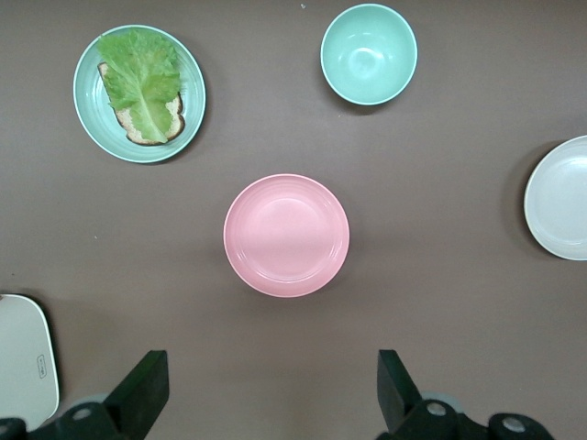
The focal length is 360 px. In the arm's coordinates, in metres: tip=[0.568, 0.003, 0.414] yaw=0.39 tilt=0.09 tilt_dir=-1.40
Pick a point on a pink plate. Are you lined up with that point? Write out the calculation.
Pink plate: pixel (286, 225)
Where the gripper would land: (295, 216)
Gap right in the image ≈ -0.014 m
Gap up in the image ≈ -0.013 m
Image right, in the arm's axes = (cos(yaw), sin(yaw)) = (cos(0.39), sin(0.39)) = (0.925, 0.380)
Image up, in the arm's axes = (-sin(yaw), cos(yaw)) = (-0.380, 0.925)
Move = gap right × image right + gap up × image up = -0.014 × (0.925, 0.380) + (-0.013) × (-0.380, 0.925) = (-0.008, -0.017) m
Target = tip + move = (0.568, 0.003) + (-0.008, -0.017) = (0.560, -0.014) m
Length of the move = √((-0.008)² + (-0.017)²) = 0.019 m
Lined up (within 0.02 m)? 0.019 < 0.02, so yes
